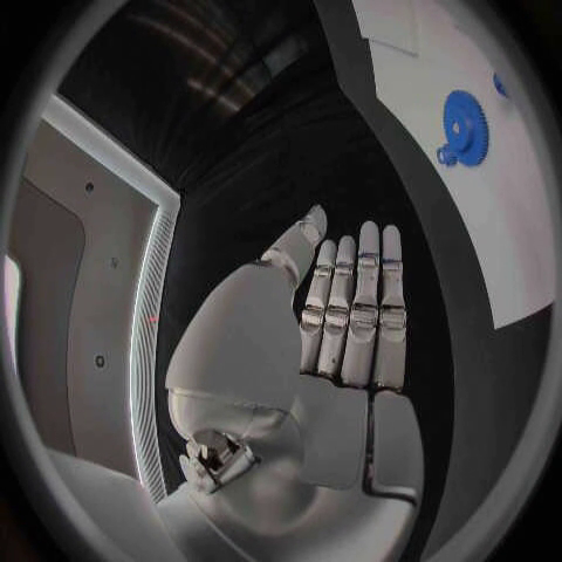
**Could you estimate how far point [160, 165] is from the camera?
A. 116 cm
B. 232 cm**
A.

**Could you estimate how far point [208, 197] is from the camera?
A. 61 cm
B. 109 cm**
B.

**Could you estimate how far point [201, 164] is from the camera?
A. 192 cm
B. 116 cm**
B.

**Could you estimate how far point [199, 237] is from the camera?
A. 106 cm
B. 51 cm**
A.

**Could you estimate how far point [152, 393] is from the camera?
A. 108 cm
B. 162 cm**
A.

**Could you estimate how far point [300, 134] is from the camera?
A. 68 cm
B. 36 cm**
A.

